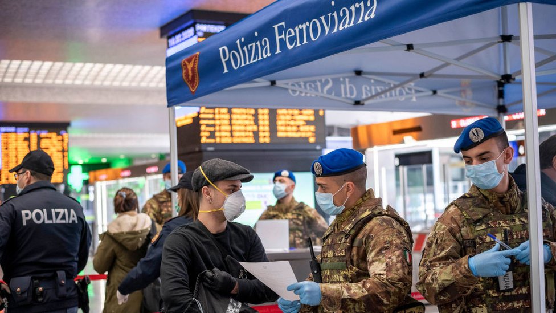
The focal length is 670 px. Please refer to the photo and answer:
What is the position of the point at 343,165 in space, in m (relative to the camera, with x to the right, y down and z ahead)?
(0.26, 0.04, 2.64)

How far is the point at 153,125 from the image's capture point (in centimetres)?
1711

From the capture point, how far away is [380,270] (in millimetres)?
2340

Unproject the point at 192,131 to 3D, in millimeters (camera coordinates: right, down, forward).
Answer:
(-1018, -298, 7988)

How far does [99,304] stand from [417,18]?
328 inches

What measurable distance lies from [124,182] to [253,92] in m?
16.5

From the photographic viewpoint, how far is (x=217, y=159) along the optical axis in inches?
113

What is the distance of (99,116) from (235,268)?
12908mm

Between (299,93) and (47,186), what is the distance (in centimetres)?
204

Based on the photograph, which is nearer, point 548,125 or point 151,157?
point 548,125

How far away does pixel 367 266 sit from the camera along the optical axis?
8.23 ft

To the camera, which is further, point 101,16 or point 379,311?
point 101,16

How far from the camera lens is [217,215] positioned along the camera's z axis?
270cm

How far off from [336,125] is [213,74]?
1451 centimetres

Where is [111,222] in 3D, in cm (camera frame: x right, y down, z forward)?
(-125, 50, 505)

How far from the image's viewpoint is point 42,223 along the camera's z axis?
4.05 meters

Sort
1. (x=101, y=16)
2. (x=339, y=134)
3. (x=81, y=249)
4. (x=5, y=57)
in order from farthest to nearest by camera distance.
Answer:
(x=339, y=134) > (x=5, y=57) > (x=101, y=16) > (x=81, y=249)

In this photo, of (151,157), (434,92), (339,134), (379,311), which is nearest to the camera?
(379,311)

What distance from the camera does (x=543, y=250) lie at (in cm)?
231

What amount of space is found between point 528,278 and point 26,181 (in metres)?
3.06

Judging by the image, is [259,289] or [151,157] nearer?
[259,289]

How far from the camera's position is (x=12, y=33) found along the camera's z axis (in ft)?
27.3

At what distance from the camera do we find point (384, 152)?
12469 mm
